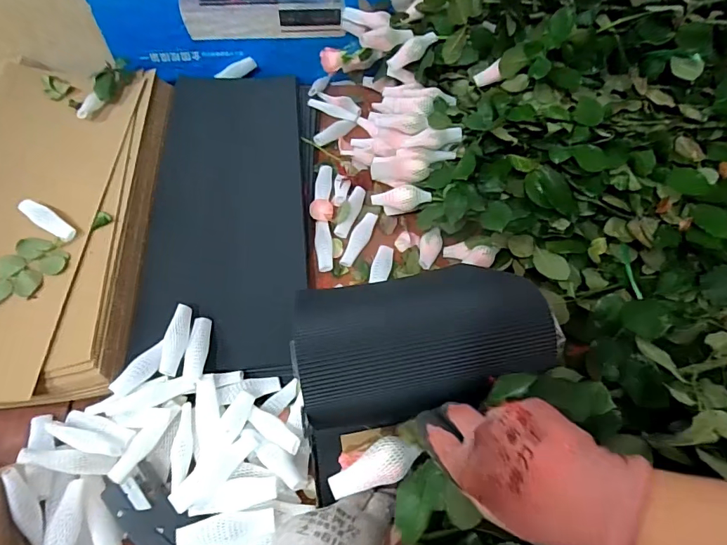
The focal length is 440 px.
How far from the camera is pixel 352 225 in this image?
0.658m

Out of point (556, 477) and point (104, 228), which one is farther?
point (104, 228)

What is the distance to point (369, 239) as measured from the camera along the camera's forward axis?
648 mm

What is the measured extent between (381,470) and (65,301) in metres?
0.429

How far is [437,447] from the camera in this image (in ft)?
0.977

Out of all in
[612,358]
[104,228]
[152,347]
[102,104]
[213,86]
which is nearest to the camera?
[612,358]

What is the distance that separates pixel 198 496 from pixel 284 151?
1.620ft

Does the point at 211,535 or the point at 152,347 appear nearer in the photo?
the point at 211,535

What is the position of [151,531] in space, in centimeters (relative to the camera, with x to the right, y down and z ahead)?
(-20.5, 25.0, 42.8)

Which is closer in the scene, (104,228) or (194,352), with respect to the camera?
(194,352)

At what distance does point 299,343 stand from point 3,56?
2.702 ft

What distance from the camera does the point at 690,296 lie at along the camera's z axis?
60.9 centimetres

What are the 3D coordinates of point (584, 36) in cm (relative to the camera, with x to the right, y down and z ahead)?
(33.5, -35.6, 66.9)

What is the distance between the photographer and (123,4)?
73.3 cm

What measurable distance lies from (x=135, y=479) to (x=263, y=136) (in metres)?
0.507

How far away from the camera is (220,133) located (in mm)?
699

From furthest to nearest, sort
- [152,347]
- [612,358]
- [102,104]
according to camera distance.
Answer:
[102,104]
[152,347]
[612,358]

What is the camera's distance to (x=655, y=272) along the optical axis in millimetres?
616

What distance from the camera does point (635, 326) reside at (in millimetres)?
444

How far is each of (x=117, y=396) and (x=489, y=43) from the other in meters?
0.710

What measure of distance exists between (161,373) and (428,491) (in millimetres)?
321

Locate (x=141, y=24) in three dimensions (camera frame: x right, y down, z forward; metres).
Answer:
(-0.384, -0.429, 0.766)

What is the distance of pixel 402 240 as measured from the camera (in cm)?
65.6
